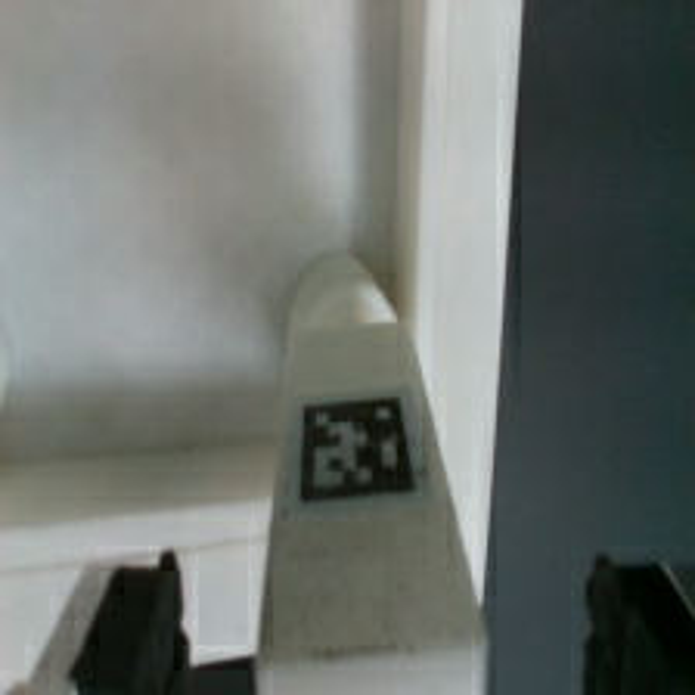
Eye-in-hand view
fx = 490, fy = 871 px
From the camera, how far is point column 169, row 494? (Unit: mm) Answer in a sentence. The camera sees point column 169, row 494 at a depth of 137 millimeters.
From the camera, how far is point column 172, row 246? (Unit: mm) Answer in a sentence. The camera sees point column 172, row 246 at a depth of 146 millimeters.
From the camera, how far is point column 79, row 435? (Unit: mm) Answer in a sentence. The camera sees point column 79, row 435 at a depth of 148 millimeters.
From the camera, how far is point column 342, row 200? (Unit: mm) Answer in a sentence. The camera sees point column 342, row 200 at a depth of 153 millimeters.
